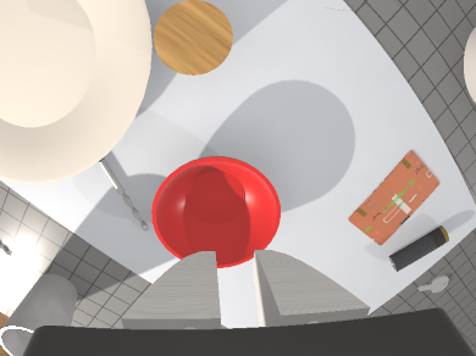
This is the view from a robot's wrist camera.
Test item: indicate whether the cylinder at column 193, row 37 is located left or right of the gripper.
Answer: left
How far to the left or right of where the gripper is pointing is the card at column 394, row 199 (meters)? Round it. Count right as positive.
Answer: 0.16
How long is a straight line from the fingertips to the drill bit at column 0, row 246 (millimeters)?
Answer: 268
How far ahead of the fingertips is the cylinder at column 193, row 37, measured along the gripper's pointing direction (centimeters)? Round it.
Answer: 7
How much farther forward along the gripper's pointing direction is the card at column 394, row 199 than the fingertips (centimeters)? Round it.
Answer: 12
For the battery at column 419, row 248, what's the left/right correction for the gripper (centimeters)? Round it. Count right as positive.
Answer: 19
